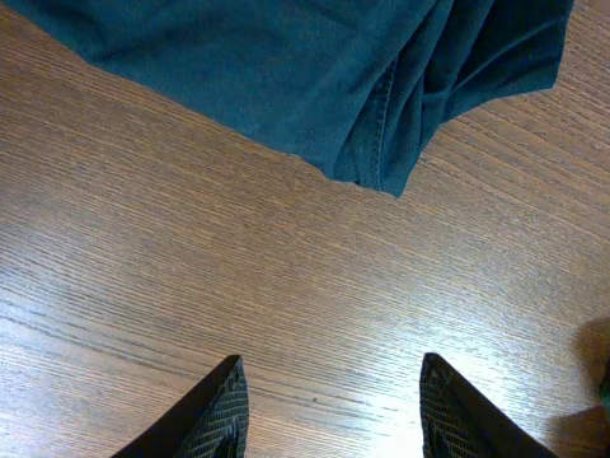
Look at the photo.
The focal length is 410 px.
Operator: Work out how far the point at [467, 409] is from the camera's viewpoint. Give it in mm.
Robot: 64 millimetres
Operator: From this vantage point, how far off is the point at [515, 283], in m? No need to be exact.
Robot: 0.23 metres
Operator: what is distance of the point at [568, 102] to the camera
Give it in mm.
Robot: 192 millimetres
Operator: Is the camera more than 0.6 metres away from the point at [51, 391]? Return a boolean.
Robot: false
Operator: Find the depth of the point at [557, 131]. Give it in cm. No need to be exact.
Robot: 20 centimetres
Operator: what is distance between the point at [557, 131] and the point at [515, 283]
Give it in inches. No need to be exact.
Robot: 3 inches
